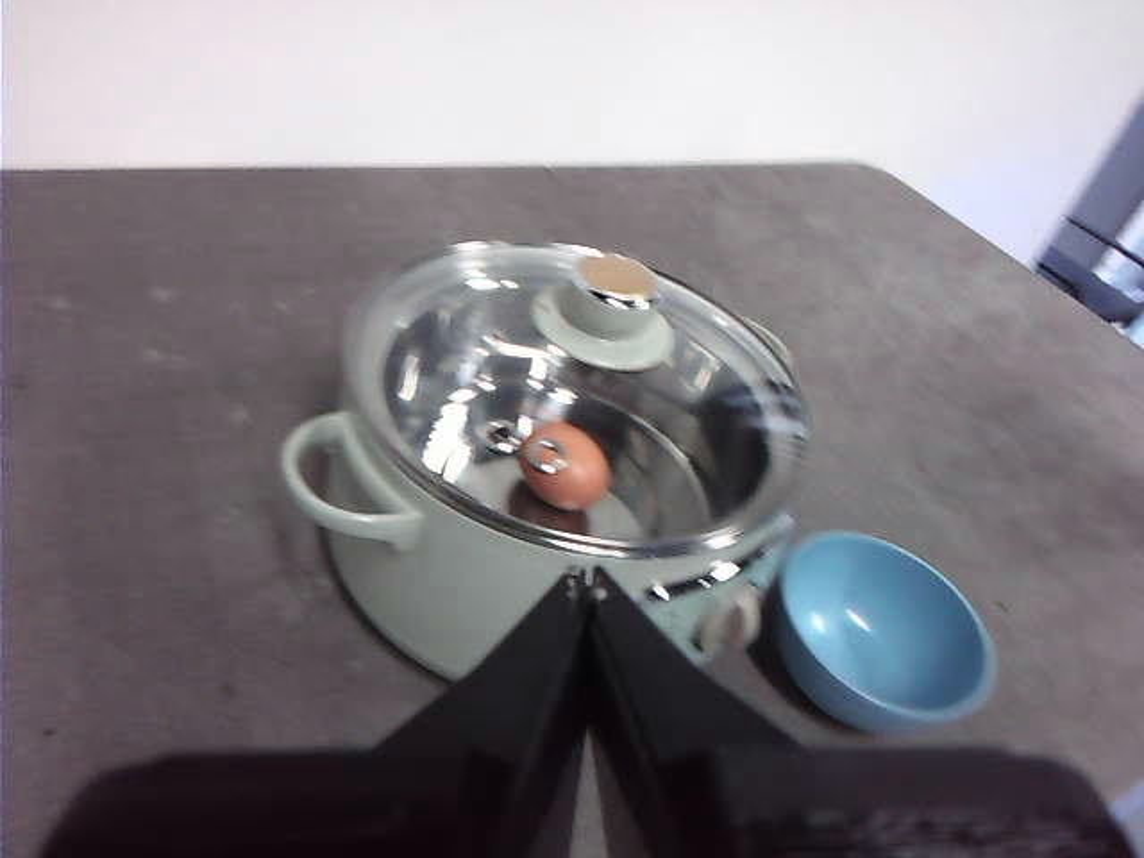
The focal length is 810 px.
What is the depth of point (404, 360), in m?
0.42
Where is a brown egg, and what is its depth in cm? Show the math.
Pixel: (565, 469)
Edges: (532, 434), (598, 500)
Size in pixels = √((598 - 532)² + (500 - 434)²) = 93 px
Actual size ≈ 5.2 cm
Depth = focal length × actual size / size in pixels = 810 × 5.2 / 93 = 45.3 cm
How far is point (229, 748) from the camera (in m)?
0.37
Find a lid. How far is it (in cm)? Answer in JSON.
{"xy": [490, 344], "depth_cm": 46.8}
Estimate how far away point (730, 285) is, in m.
0.80
